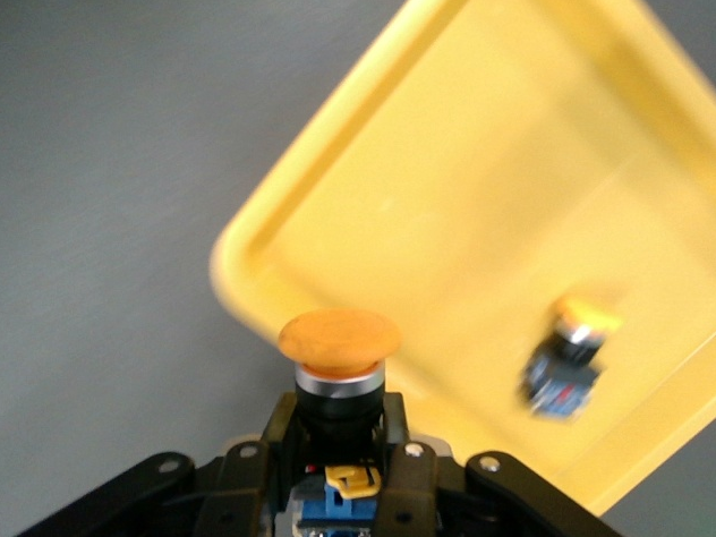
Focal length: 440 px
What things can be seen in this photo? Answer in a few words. Two push-button switches, a yellow tray, black gripper fingers and a grey surface.
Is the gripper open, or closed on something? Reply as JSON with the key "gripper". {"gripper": "closed on an object"}
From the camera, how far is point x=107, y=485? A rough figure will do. 10 centimetres
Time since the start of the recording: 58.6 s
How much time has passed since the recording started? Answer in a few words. 58.6 s
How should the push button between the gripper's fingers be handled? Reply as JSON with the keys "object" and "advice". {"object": "push button", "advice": "Hold it firmly by the body without squeezing too hard, and avoid pressing the cap."}
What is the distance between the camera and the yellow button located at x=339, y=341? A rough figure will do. 14 centimetres
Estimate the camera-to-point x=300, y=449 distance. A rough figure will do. 14 centimetres
